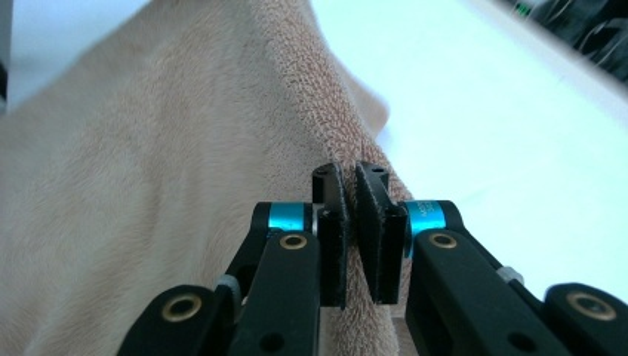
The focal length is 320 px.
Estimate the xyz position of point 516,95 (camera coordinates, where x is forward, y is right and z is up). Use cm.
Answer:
(31.9, 20.2, 8.2)

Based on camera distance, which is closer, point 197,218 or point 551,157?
point 197,218

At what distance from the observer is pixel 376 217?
82 mm

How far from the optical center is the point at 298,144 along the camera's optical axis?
16.8 centimetres

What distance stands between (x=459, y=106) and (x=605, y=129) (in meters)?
0.132

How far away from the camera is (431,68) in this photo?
1.110ft

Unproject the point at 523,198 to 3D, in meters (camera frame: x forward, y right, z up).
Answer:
(0.254, 0.167, -0.016)

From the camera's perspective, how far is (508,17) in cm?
40.1

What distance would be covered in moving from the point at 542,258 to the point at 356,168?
18.9cm

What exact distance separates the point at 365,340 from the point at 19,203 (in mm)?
262

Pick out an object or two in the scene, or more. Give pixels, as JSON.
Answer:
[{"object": "mat", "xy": [196, 147]}]

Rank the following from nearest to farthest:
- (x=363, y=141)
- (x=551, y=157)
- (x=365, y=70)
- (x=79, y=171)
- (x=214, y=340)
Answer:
(x=214, y=340), (x=363, y=141), (x=79, y=171), (x=551, y=157), (x=365, y=70)

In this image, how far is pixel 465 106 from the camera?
30.9cm

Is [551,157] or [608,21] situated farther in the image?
[608,21]

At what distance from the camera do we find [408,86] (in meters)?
0.322

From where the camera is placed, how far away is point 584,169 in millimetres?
270

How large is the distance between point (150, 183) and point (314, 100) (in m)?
0.141

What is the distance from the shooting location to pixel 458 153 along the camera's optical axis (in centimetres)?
27.7
